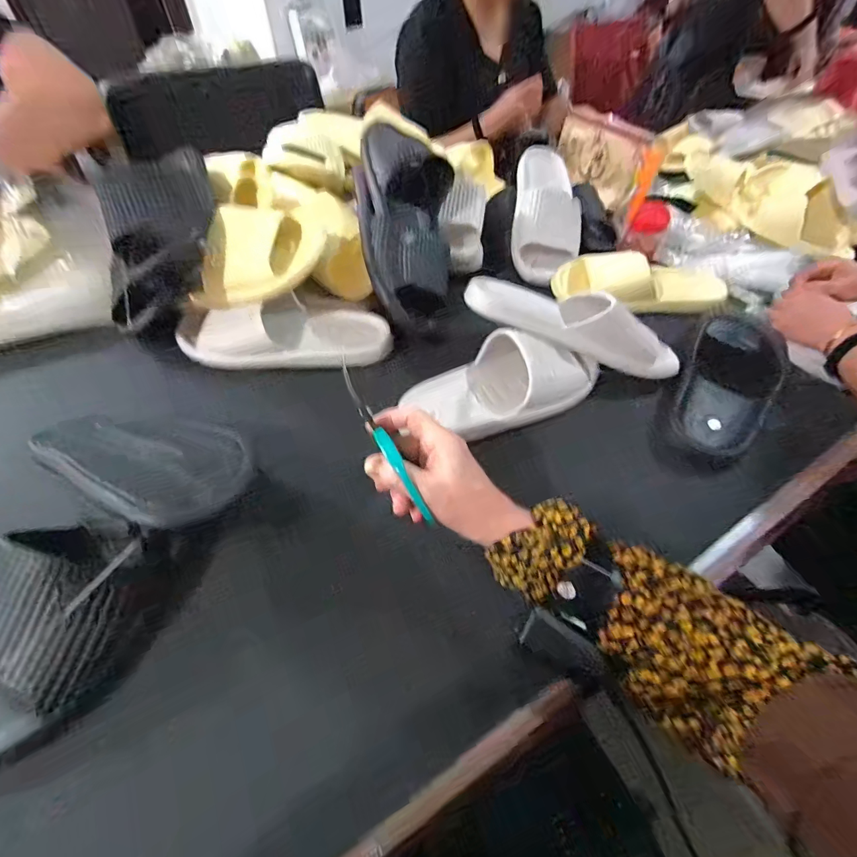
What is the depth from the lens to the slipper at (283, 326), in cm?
52.2
